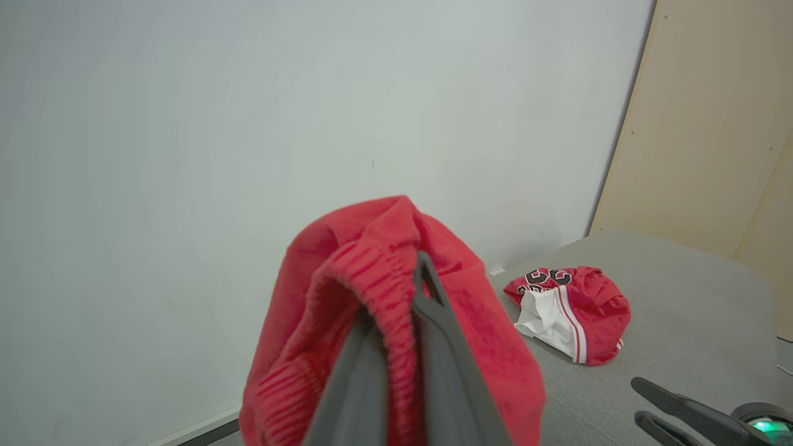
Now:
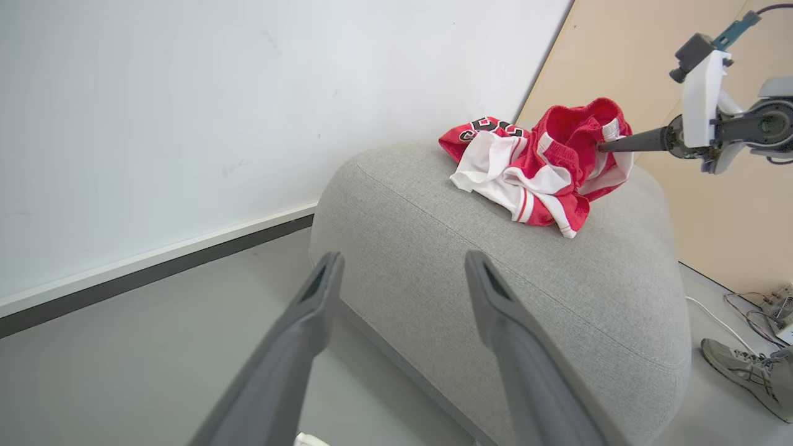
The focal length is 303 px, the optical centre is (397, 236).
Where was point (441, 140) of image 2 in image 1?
[505, 290]
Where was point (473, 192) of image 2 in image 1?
[534, 338]
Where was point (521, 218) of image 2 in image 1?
[580, 359]
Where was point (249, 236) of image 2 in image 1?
hidden
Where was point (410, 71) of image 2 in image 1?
[477, 216]
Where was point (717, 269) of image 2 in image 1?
out of view
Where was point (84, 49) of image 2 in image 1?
[276, 267]
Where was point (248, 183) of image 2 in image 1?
hidden
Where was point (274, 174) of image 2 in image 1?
hidden
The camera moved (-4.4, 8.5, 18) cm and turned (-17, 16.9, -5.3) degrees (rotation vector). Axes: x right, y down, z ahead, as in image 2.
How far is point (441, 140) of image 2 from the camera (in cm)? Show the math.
Match in image 1: (505, 290)
Lens distortion: small
With the camera's turn undone = (505, 290) rotated by (17, -16.9, 5.3) degrees = (409, 203)
Parallax in y = 203 - 140 = 63 px
Pixels from centre = 203 - 236 = -33 px
Depth = (focal length * move down - pixels from centre * move ahead) / parallax = (303 * 8.5 - (-33) * 18) / 63 = (2575.5 - (-594)) / 63 = 3169.5 / 63 = 50.3 cm
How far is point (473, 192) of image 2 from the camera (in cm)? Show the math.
Match in image 1: (534, 338)
Lens distortion: small
With the camera's turn undone = (534, 338) rotated by (17, -16.9, 5.3) degrees = (427, 247)
Parallax in y = 247 - 192 = 55 px
Pixels from centre = 247 - 236 = 11 px
Depth = (focal length * move down - pixels from centre * move ahead) / parallax = (303 * 8.5 - 11 * 18) / 55 = (2575.5 - 198) / 55 = 2377.5 / 55 = 43.2 cm
